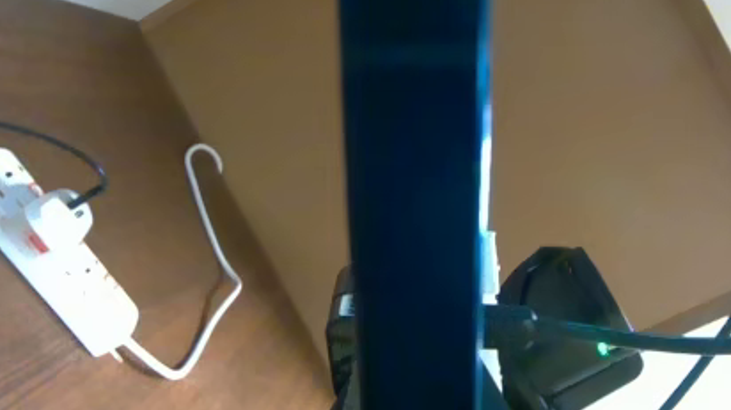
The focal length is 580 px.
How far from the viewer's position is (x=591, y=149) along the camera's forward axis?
0.82 metres

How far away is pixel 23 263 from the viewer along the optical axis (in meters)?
0.53

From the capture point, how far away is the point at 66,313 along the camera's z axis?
1.798 ft

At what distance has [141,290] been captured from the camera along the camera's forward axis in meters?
0.66

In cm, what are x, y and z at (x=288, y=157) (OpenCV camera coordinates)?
(-12.6, -8.2, 98.4)

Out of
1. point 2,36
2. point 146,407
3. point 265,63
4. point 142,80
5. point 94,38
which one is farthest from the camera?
point 265,63

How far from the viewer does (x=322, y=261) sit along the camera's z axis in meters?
1.00

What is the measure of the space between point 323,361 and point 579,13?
2.282 ft

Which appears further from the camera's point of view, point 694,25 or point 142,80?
point 142,80

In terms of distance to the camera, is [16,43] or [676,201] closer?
[16,43]

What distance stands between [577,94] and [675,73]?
0.14 metres

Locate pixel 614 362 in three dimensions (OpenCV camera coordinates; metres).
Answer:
(0.119, 0.075, 0.267)

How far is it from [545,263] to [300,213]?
744 mm

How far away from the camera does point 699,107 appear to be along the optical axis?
77.0 centimetres

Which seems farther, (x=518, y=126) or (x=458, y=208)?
(x=518, y=126)

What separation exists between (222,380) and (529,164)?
0.51 m

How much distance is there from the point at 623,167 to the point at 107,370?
69.1cm

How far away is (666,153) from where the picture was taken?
790 mm

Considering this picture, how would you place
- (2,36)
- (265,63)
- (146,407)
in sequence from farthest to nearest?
1. (265,63)
2. (2,36)
3. (146,407)

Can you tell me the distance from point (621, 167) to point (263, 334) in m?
0.58

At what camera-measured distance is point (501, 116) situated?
0.84m

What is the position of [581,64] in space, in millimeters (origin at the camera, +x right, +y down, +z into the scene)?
(315, -205, 803)

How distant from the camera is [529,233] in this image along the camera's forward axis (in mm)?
854
